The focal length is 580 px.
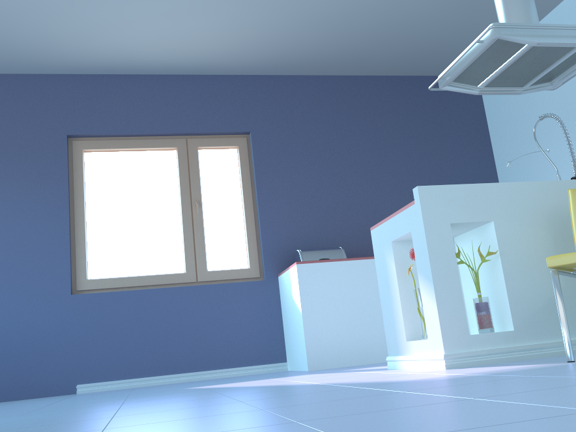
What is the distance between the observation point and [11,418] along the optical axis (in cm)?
211

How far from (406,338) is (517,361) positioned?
0.51 metres

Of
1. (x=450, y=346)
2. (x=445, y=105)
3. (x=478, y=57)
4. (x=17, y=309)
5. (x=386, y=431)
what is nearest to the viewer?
(x=386, y=431)

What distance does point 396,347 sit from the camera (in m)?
2.90

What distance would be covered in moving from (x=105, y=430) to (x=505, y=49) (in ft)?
9.04

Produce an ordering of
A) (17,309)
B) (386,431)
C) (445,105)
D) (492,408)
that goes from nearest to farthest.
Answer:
1. (386,431)
2. (492,408)
3. (17,309)
4. (445,105)

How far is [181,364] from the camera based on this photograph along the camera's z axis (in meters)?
4.28

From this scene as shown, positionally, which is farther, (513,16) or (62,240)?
(62,240)

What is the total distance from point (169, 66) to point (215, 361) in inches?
94.1

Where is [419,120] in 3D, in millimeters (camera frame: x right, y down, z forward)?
(1186, -860, 5280)

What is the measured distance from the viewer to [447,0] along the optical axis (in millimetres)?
4253

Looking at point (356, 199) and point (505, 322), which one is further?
point (356, 199)

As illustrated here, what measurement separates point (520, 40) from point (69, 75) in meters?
3.39

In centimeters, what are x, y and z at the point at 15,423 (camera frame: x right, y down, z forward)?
(-89, 68, 185)

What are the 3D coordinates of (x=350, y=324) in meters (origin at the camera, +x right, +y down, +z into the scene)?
(0.43, 0.76, 4.03)

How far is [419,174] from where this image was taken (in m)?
5.14

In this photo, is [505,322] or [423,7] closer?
[505,322]

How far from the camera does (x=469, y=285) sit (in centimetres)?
286

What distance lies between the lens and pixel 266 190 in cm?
478

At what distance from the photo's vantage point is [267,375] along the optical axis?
3834 millimetres

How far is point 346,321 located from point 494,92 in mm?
1773

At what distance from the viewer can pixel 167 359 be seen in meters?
4.27

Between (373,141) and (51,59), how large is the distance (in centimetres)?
272
